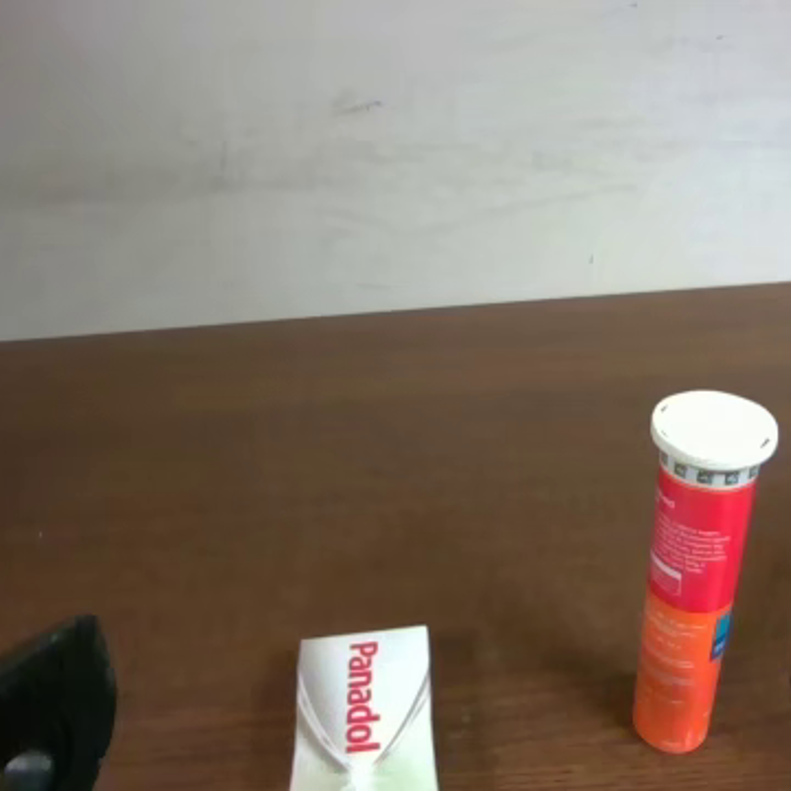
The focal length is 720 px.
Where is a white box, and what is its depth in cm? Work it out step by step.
Position in the image: (361, 671)
Opposite edges: (297, 708), (429, 708)
Apparent size = 429 − 297 = 132 px
True size ≈ 4.7 cm
Depth = focal length × true size ÷ apparent size = 720 × 4.7 ÷ 132 = 25.6 cm
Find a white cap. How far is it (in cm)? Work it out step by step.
Position in the image: (712, 429)
Opposite edges: (651, 431), (776, 431)
Apparent size = 776 − 651 = 125 px
True size ≈ 3.5 cm
Depth = focal length × true size ÷ apparent size = 720 × 3.5 ÷ 125 = 20.2 cm
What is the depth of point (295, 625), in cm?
32.3
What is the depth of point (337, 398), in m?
0.500
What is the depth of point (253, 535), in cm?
37.8
